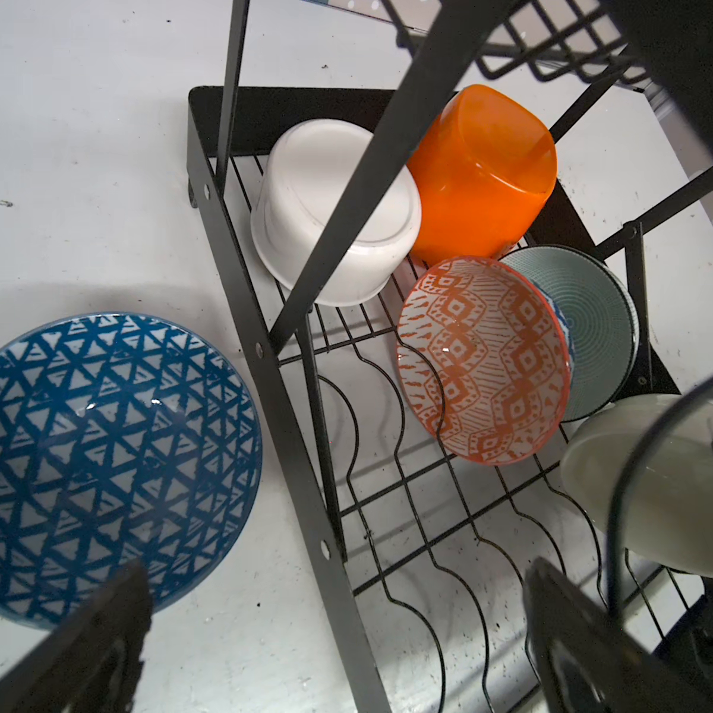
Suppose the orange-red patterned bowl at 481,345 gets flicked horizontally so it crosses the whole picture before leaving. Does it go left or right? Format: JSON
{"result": "left"}
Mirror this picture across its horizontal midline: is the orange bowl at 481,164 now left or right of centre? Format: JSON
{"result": "right"}
